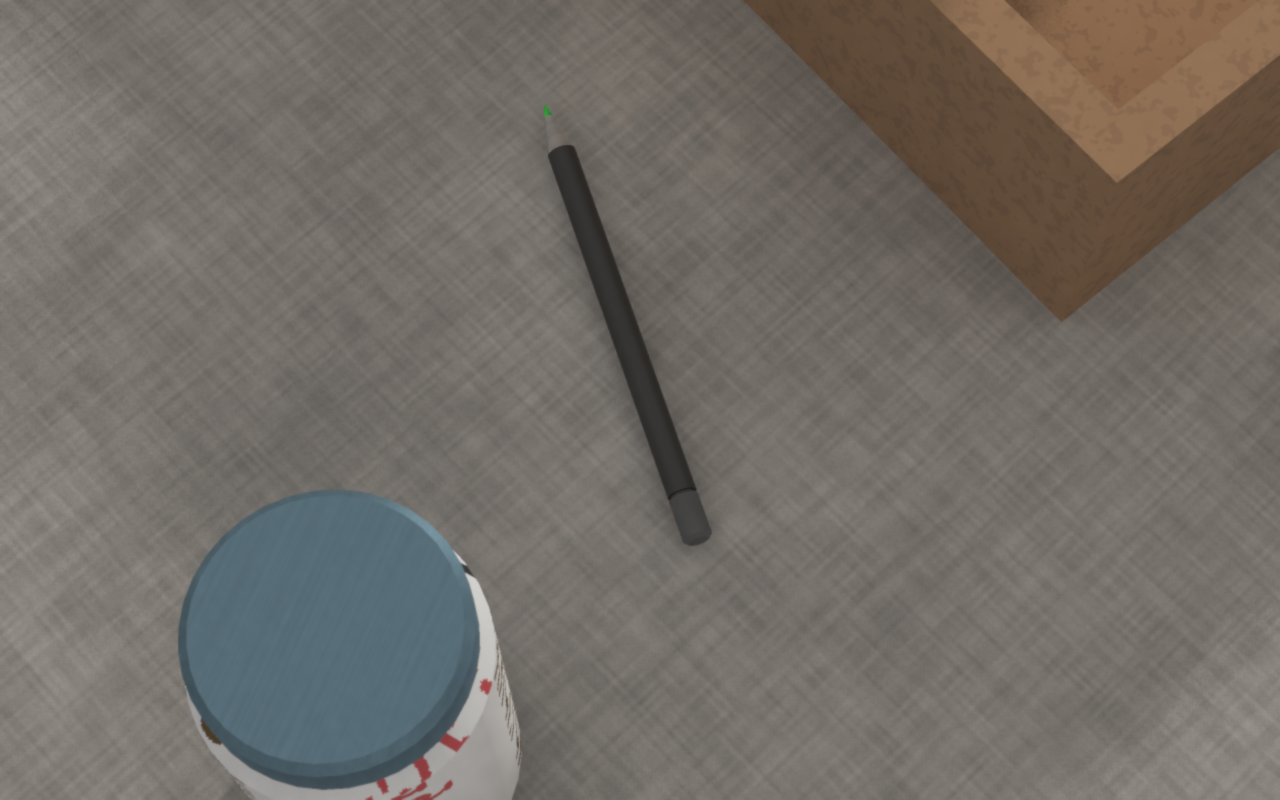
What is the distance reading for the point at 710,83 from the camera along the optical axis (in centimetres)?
58.7

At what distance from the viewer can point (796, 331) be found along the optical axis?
0.559 metres

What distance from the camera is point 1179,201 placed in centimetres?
54.5

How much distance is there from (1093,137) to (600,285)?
0.432 feet

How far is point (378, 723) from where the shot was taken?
41.0cm

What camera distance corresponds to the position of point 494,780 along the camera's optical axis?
476 mm

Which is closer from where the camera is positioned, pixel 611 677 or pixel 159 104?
pixel 611 677

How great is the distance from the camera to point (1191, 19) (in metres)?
0.589

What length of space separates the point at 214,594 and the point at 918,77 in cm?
22.3

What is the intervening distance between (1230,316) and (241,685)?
0.911ft

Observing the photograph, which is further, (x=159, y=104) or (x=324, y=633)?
(x=159, y=104)

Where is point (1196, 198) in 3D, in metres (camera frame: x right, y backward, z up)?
(0.140, -0.556, 0.051)

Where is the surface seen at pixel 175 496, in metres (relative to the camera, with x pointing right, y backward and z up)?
(-0.115, -0.544, -0.024)

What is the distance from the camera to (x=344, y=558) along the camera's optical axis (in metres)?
0.423

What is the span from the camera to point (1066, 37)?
587 millimetres

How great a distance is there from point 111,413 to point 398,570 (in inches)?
6.27

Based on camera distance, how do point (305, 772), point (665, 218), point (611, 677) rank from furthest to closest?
point (665, 218) → point (611, 677) → point (305, 772)

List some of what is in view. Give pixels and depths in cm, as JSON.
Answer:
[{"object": "jar", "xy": [347, 658], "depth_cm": 41.5}]
